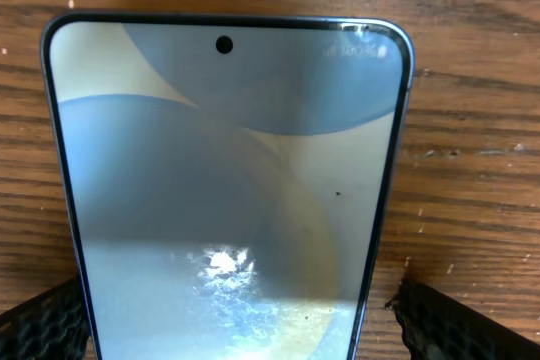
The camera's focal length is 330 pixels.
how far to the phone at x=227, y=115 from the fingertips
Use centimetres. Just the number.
5.4
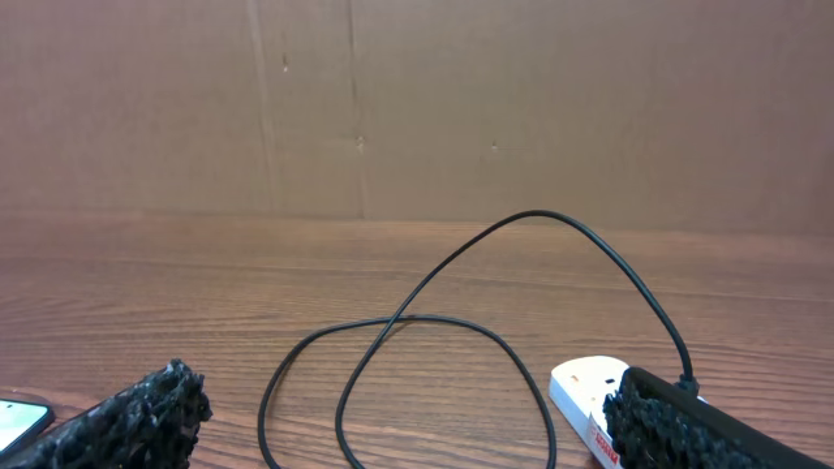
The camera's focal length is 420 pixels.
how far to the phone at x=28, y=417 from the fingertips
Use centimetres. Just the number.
37.3
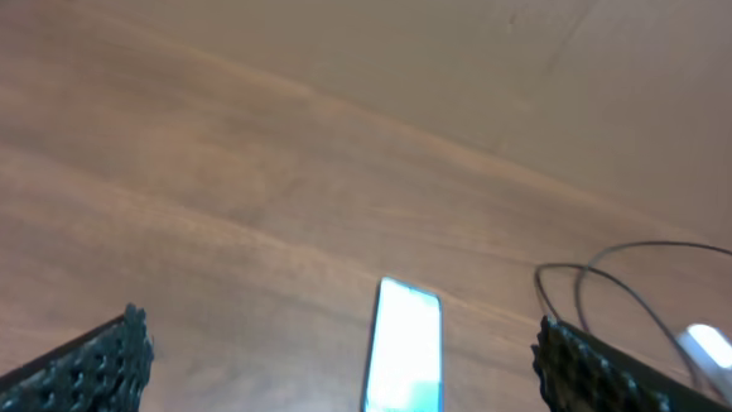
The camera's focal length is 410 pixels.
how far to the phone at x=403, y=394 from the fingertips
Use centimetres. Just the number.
33.2
